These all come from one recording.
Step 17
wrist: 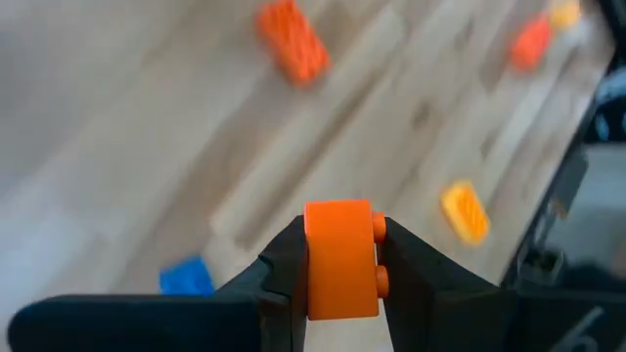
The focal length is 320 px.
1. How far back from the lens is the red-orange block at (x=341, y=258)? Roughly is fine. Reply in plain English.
Roughly 9 centimeters.
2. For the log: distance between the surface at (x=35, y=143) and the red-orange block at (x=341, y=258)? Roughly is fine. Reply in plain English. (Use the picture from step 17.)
Straight line: 22 centimeters.
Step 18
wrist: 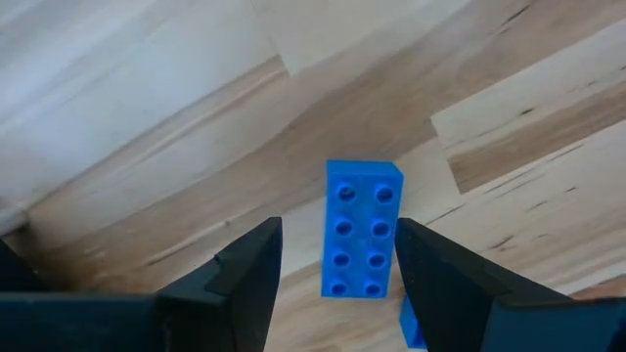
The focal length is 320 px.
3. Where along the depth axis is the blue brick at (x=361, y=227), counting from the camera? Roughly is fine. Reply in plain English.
Looks like 13 centimeters.
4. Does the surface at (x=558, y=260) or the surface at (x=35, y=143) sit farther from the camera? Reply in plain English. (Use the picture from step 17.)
The surface at (x=558, y=260) sits farther back.
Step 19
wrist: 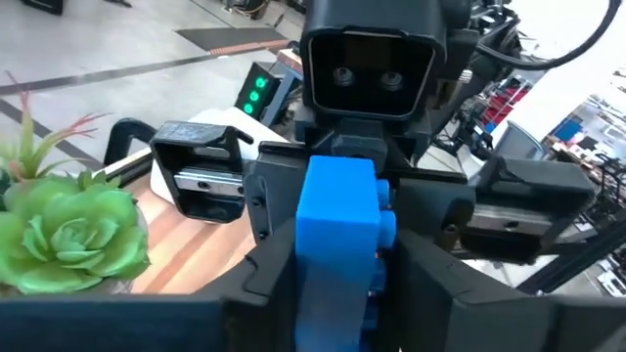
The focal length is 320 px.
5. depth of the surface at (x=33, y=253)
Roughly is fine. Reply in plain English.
The surface at (x=33, y=253) sits about 19 centimeters away.
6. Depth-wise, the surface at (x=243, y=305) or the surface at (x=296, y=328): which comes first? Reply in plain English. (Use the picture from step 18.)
Pretty sure it's the surface at (x=243, y=305).
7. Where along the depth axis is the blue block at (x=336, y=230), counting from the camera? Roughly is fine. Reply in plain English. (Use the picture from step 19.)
8 centimeters, roughly.
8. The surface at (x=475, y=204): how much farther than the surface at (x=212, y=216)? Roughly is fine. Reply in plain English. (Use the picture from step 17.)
The surface at (x=475, y=204) is 12 centimeters farther back.
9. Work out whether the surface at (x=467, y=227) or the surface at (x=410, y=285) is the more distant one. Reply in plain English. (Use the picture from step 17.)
Farther: the surface at (x=467, y=227)
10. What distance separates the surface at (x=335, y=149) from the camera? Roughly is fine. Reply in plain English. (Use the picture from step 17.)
Depth: 30 centimeters.
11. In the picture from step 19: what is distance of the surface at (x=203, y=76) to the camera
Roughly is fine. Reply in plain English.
I'd say 305 centimeters.
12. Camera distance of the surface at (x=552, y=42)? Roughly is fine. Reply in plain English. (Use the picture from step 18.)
I'd say 13 centimeters.
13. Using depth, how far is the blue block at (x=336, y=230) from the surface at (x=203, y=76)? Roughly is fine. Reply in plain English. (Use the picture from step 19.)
Close to 332 centimeters.
